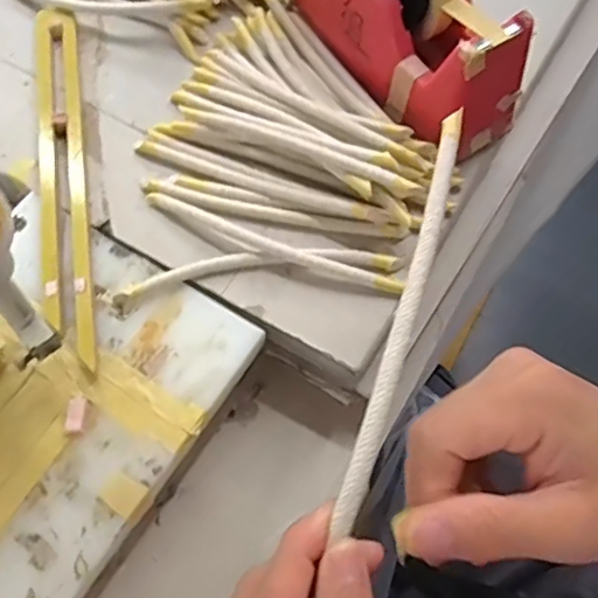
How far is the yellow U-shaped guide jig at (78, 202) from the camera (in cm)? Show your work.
Edges: (60, 9), (80, 360)
True size ≈ 25.1 cm
Apparent size = √((80 − 60)² + (360 − 9)²) = 352 px
Focal length ≈ 670 px
Distance = focal length × true size / apparent size = 670 × 25.1 / 352 = 47.8 cm
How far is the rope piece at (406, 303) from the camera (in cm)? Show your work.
Edges: (461, 107), (338, 540)
True size ≈ 19.5 cm
Apparent size = √((461 − 338)² + (540 − 107)²) = 450 px
Distance = focal length × true size / apparent size = 670 × 19.5 / 450 = 29.0 cm
